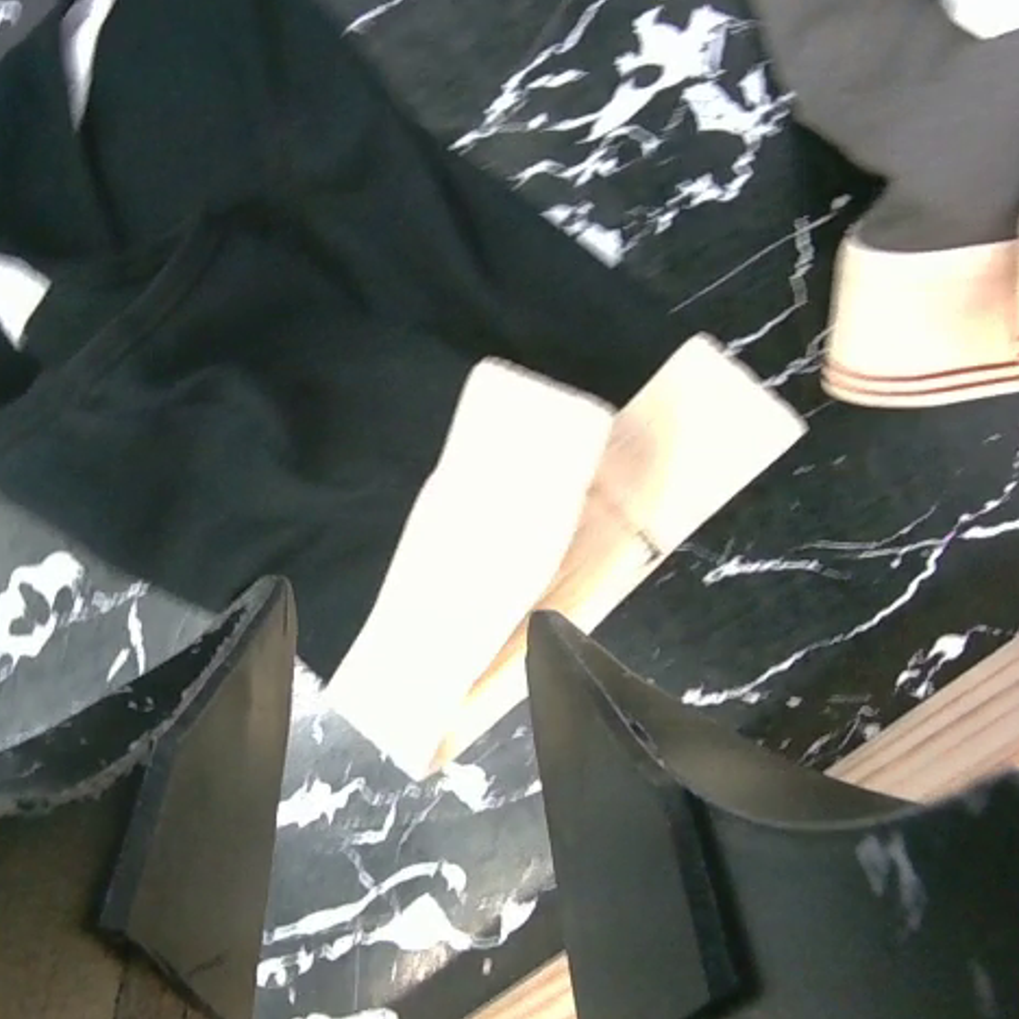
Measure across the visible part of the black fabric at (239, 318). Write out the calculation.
True size ≈ 15.8 cm
Edges: (60, 525), (410, 122)
Apparent size = √((410 - 60)² + (525 - 122)²) = 534 px
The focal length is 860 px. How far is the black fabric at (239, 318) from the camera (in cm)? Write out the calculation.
Distance from the camera = focal length · true size / apparent size = 860 · 15.8 / 534 = 25.4 cm
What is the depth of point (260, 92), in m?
0.242
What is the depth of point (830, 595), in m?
0.217
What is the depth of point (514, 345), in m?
0.231
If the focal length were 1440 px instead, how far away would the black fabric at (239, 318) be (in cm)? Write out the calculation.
Distance from the camera = focal length · true size / apparent size = 1440 · 15.8 / 534 = 42.6 cm
